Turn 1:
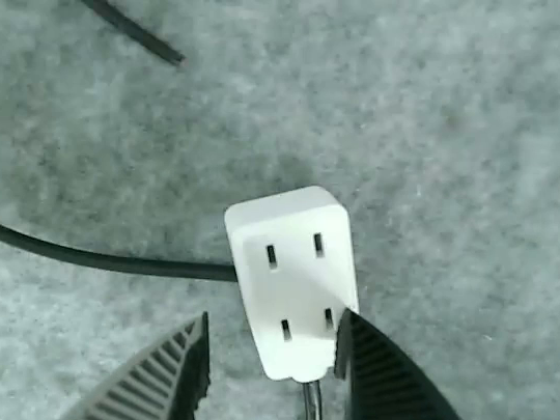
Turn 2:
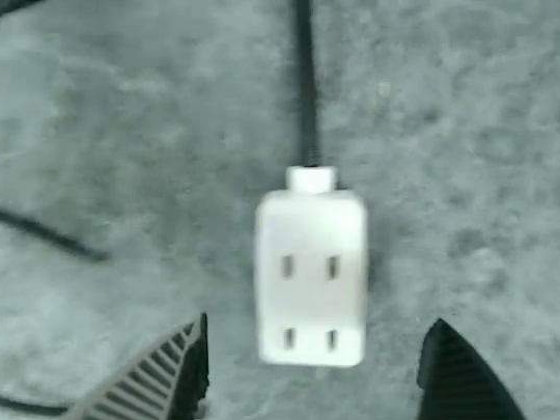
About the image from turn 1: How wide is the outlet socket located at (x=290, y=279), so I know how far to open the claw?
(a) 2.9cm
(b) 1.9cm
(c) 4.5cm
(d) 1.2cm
a
